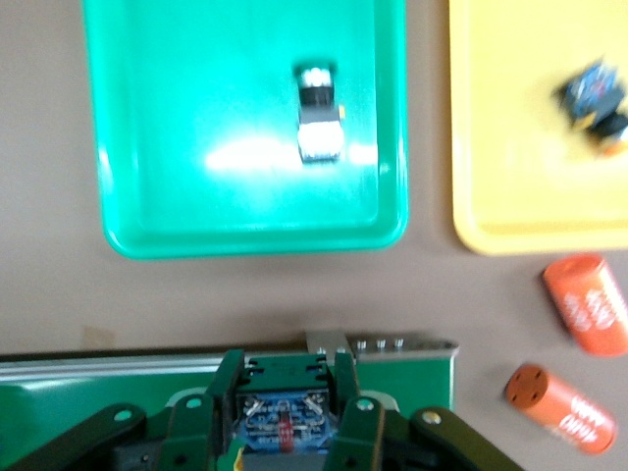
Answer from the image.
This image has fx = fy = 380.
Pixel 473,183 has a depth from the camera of 0.34 m.
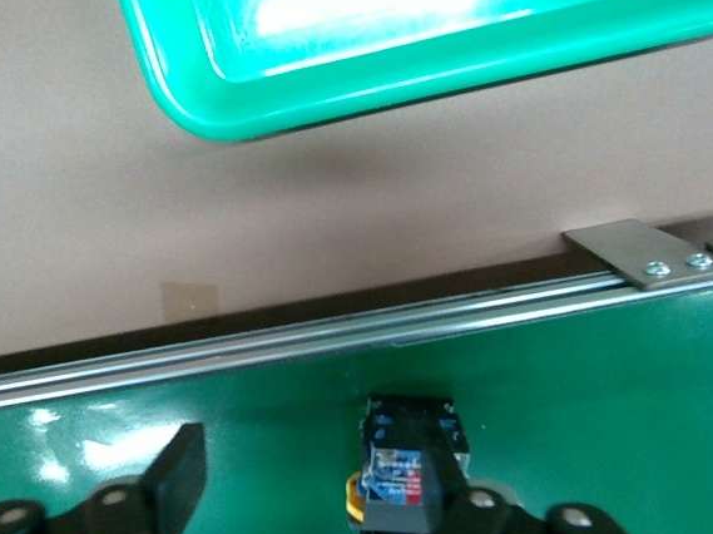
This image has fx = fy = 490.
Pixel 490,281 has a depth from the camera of 0.24 m.
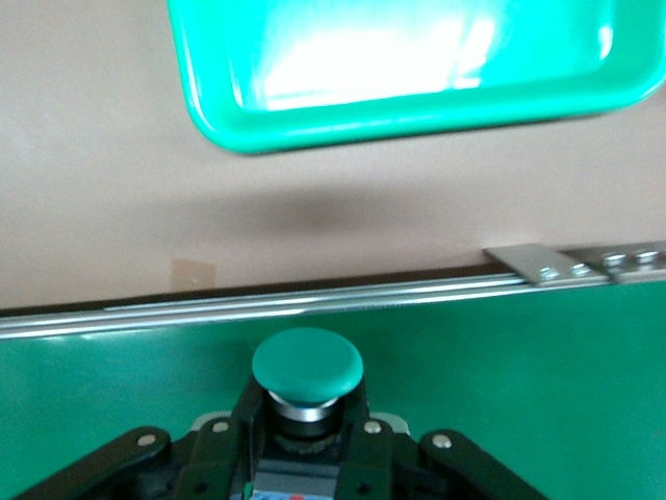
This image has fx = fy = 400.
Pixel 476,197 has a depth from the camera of 0.24 m.
